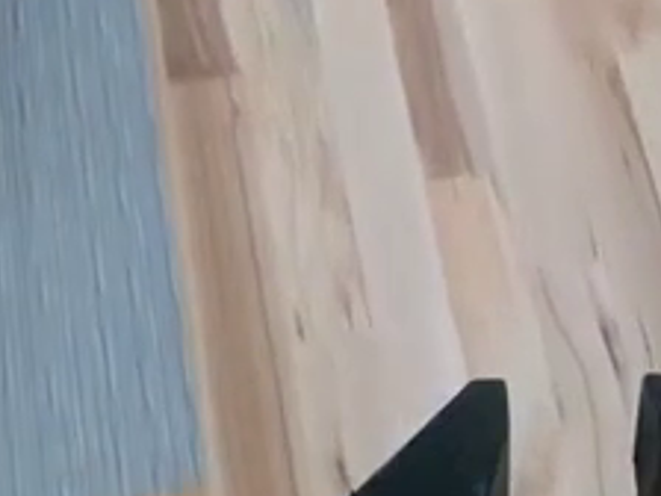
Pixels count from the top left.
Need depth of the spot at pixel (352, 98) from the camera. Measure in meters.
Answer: The spot at pixel (352, 98) sits about 0.557 meters away.
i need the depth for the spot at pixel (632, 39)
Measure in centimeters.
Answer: 56.7 centimeters or so.
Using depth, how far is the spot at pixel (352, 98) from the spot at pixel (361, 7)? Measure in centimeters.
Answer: I get 6.2 centimeters.
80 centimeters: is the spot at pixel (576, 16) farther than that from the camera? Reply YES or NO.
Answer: NO
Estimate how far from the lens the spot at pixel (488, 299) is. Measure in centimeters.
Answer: About 51.4 centimeters.
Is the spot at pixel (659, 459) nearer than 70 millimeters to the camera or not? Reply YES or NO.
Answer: NO
